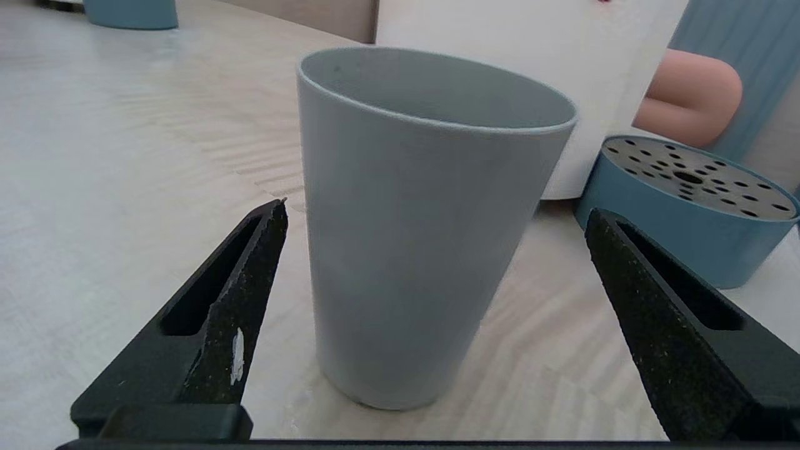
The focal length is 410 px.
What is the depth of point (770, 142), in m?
0.983
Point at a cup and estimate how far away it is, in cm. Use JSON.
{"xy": [424, 249], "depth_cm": 10.4}
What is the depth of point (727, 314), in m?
0.080
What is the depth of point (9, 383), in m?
0.138
